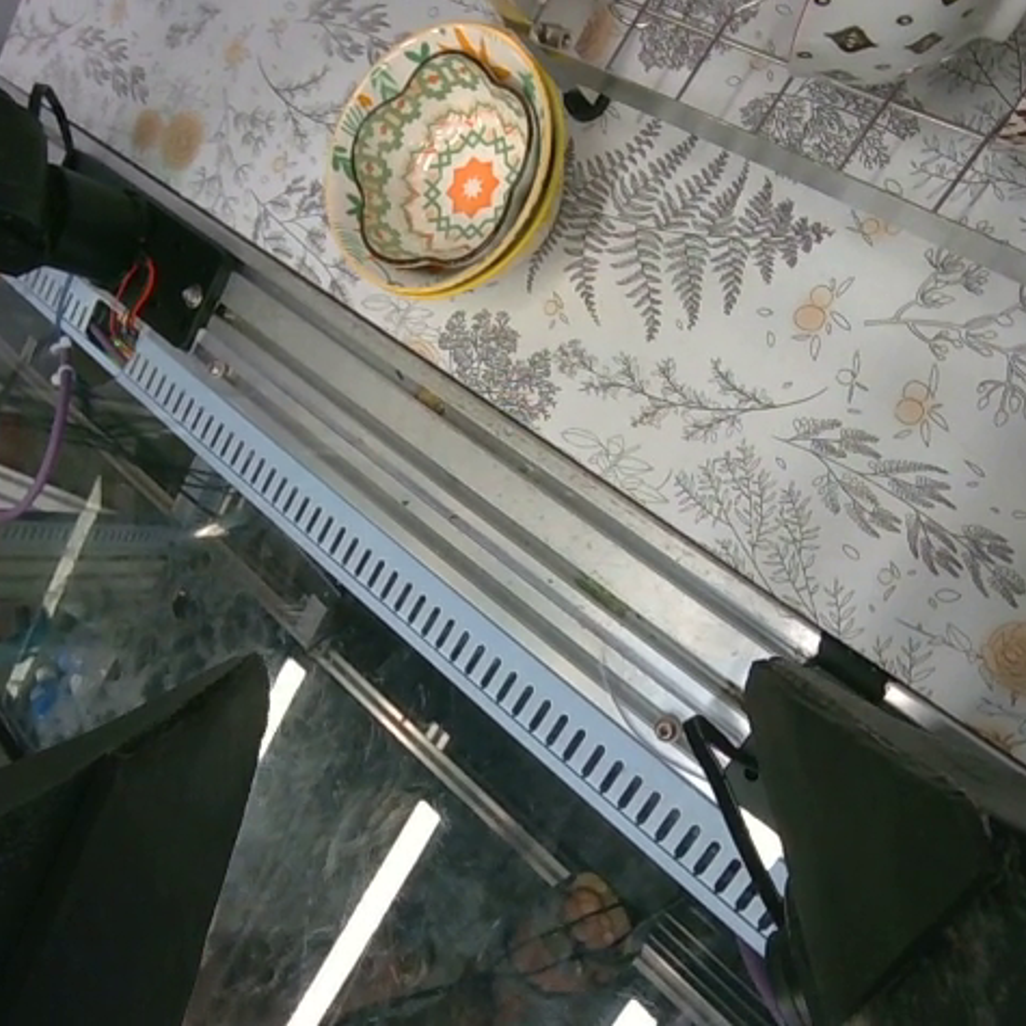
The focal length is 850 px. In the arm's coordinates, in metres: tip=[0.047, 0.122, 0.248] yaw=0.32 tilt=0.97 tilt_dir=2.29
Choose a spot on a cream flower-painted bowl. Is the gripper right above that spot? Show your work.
Cream flower-painted bowl: pixel (506, 59)
Spot straight below the gripper: (789, 557)
Error right in the image ≈ -0.109 m
Error up in the image ≈ 0.218 m
Image right, in the arm's axes = (cos(yaw), sin(yaw)) = (cos(0.32), sin(0.32)) = (0.949, 0.315)
Image up, in the arm's axes = (-sin(yaw), cos(yaw)) = (-0.315, 0.949)
Move = error right × image right + error up × image up = -0.109 × (0.949, 0.315) + 0.218 × (-0.315, 0.949) = (-0.172, 0.173) m
New position = tip + move = (0.047, 0.122) + (-0.172, 0.173) = (-0.125, 0.295) m
Distance to move = √((-0.172)² + 0.173²) = 0.244 m
Lined up (within 0.02 m)? 0.244 ≥ 0.02, so no
